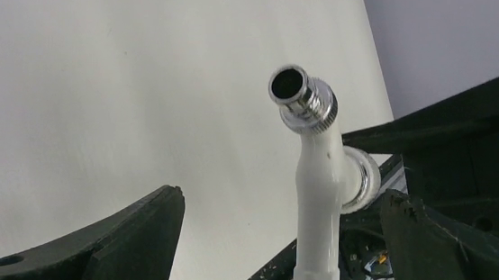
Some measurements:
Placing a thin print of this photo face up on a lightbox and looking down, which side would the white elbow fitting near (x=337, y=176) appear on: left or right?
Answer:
Right
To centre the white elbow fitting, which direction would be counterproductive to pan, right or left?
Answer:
Left
